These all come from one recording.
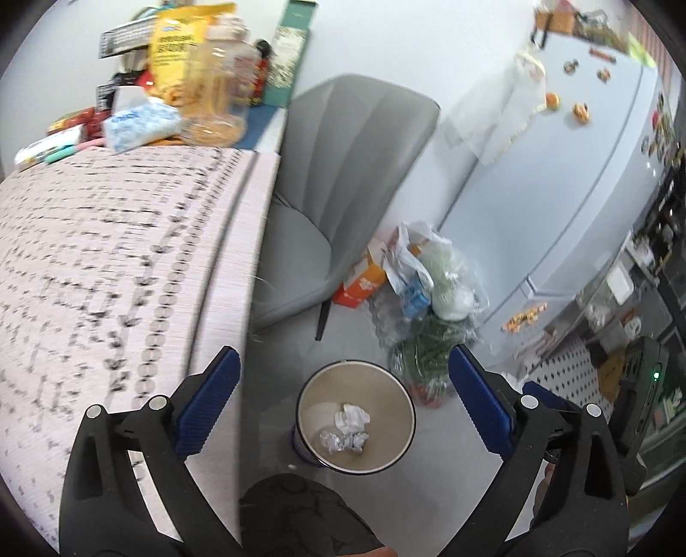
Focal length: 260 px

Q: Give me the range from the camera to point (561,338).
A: 1.043 metres.
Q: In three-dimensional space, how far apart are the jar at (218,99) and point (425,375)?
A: 0.967 metres.
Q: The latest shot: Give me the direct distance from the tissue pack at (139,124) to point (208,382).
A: 0.458 metres.
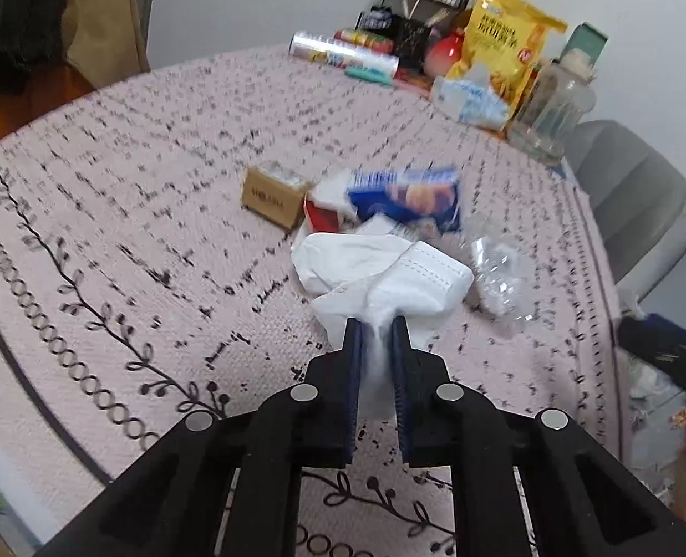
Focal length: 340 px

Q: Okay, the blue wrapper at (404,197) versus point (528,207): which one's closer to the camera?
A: The blue wrapper at (404,197).
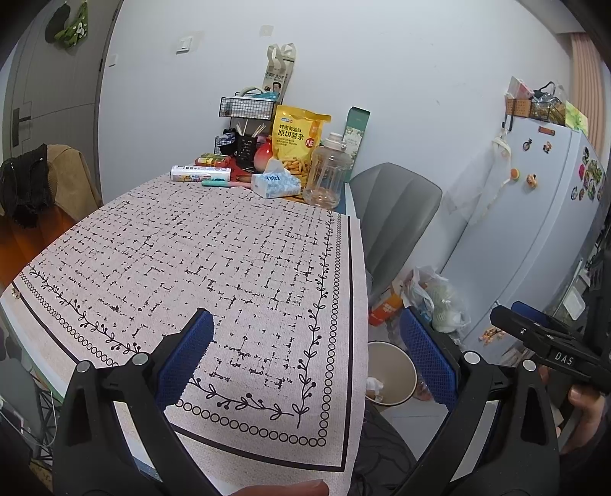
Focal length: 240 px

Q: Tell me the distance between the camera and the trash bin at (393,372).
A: 0.719 metres.
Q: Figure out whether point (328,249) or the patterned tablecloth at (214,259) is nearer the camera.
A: The patterned tablecloth at (214,259).
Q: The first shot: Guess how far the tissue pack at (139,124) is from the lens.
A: 0.285 metres.
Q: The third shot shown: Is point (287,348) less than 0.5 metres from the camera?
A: Yes.
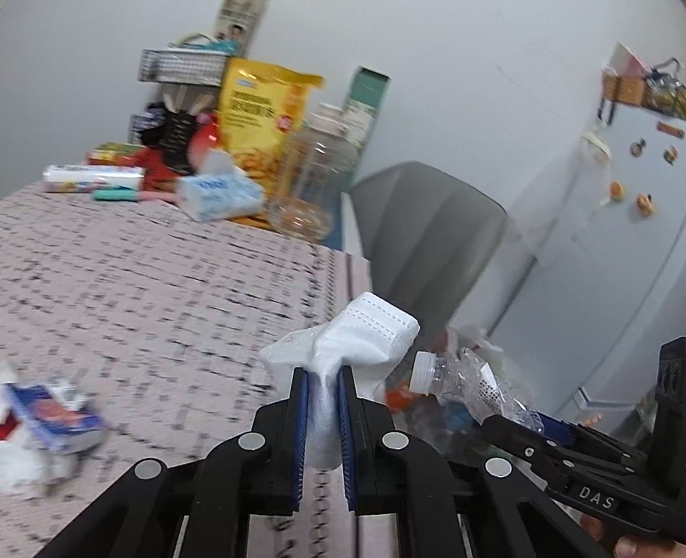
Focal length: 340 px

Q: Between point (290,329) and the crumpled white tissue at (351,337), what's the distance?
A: 0.245 metres.
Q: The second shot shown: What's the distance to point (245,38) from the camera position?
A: 1.066 metres.
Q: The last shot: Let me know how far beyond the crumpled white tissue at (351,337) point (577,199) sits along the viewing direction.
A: 0.748 metres.
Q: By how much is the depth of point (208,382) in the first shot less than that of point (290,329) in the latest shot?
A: 0.290 metres.
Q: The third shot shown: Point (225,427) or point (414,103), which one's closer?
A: Point (225,427).
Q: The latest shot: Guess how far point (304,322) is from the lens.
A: 0.388 metres.
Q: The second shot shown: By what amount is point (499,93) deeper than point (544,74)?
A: 0.175 metres.
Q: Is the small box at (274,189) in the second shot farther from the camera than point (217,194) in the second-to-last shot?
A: No.
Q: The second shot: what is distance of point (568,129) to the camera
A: 0.482 metres.
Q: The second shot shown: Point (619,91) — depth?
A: 0.645 metres.
